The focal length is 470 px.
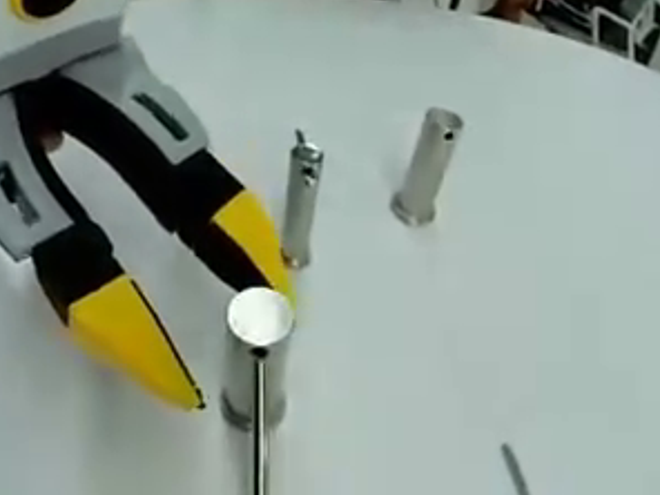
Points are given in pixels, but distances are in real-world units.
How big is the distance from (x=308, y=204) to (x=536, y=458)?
0.491 feet

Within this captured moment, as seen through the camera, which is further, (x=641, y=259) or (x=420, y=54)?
(x=420, y=54)

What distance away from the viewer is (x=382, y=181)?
0.285 meters

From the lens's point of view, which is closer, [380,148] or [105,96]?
[105,96]

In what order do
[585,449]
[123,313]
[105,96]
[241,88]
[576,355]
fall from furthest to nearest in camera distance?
[241,88], [576,355], [585,449], [105,96], [123,313]

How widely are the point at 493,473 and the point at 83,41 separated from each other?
230 mm

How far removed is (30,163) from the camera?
0.126 meters

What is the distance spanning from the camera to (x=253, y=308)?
131 mm

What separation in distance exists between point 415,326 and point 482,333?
3.6cm

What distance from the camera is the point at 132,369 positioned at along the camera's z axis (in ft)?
0.402

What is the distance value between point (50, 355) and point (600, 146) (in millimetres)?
463

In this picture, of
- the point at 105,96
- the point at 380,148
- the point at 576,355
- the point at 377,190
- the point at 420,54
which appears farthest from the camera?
the point at 420,54

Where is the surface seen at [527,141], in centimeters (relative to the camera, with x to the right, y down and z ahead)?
(16.3, -8.8, 35.9)

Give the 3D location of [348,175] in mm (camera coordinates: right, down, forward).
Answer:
(12, -44, 284)

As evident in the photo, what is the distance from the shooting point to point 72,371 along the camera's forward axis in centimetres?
17.1

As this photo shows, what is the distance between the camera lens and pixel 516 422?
7.54 inches

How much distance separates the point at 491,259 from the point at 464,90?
8.09 inches

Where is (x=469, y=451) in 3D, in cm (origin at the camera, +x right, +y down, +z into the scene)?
(6.1, 8.2, 17.9)

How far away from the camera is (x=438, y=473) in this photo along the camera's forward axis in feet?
0.560

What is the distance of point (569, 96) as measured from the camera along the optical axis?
45.3 cm

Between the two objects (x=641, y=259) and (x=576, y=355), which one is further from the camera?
(x=641, y=259)

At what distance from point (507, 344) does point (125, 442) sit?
179mm

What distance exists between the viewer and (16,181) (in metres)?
0.122
